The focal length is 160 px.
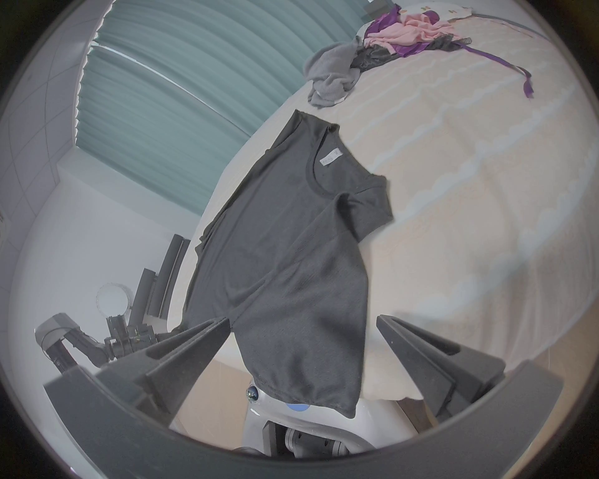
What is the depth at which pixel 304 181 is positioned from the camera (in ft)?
0.773

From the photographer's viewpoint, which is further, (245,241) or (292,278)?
(245,241)

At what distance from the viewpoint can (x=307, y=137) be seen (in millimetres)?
305

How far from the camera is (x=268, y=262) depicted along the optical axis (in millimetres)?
215

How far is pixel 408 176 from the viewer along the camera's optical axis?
0.420 ft

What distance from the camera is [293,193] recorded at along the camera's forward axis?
0.248m

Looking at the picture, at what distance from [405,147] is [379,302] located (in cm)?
16.1

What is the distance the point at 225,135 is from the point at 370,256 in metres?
1.922

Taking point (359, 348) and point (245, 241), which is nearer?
point (359, 348)

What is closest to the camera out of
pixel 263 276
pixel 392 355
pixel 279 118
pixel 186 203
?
pixel 392 355

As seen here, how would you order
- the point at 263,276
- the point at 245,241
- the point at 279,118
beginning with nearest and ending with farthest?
the point at 263,276 → the point at 245,241 → the point at 279,118

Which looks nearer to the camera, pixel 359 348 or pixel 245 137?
pixel 359 348

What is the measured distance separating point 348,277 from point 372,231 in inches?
1.74

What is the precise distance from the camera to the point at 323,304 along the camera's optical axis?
12.9cm

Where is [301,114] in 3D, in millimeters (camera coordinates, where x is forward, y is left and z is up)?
(318, -5, 290)

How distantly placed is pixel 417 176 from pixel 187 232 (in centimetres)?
284.5

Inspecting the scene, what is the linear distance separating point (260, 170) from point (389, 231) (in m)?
0.378

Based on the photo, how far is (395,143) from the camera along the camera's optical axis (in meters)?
0.152

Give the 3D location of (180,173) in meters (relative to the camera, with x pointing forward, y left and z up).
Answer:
(1.782, 1.603, 0.888)

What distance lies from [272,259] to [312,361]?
132mm

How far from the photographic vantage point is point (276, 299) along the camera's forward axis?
167 mm

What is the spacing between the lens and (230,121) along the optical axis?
1328 mm

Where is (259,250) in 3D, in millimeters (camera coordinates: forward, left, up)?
(248, 63, -17)
